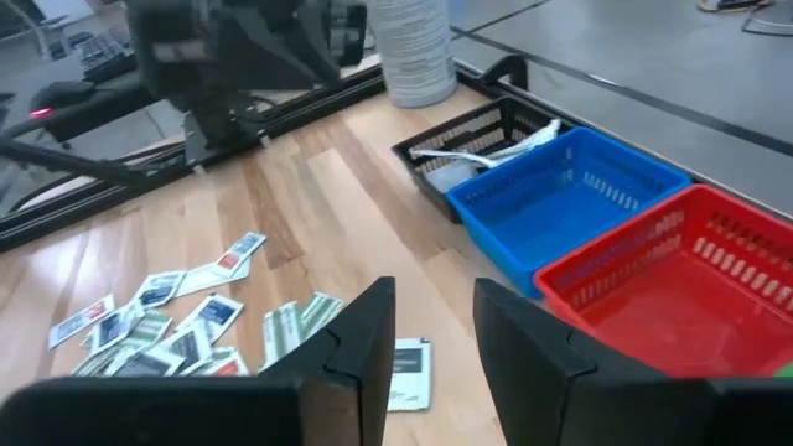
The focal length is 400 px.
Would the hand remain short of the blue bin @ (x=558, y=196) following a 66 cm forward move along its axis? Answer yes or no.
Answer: No
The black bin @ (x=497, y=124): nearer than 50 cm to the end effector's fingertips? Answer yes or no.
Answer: Yes
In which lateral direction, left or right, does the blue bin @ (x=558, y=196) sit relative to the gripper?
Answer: right
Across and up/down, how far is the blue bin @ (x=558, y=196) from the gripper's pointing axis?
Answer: Right by 14.5 cm, down by 5.7 cm
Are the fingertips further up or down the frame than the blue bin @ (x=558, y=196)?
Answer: Down
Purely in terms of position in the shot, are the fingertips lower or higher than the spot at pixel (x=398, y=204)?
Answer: Lower
